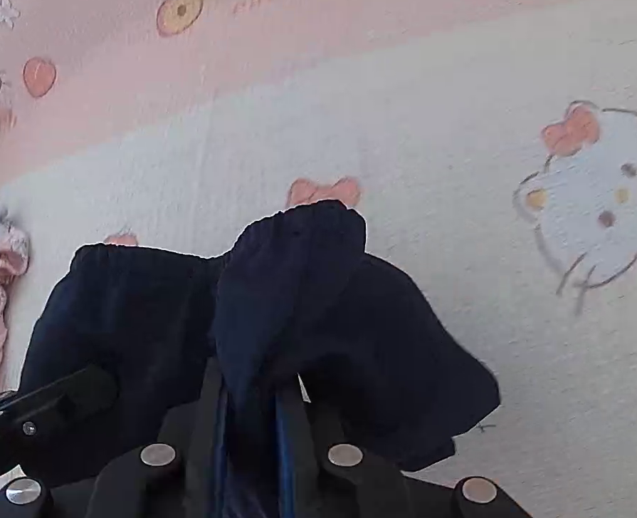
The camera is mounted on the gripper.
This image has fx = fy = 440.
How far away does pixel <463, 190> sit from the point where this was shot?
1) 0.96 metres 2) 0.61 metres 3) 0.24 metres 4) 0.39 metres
3
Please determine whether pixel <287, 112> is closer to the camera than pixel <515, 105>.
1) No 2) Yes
1
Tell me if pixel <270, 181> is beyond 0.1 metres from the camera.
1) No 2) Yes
2
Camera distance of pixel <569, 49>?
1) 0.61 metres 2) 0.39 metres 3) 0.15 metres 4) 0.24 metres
4
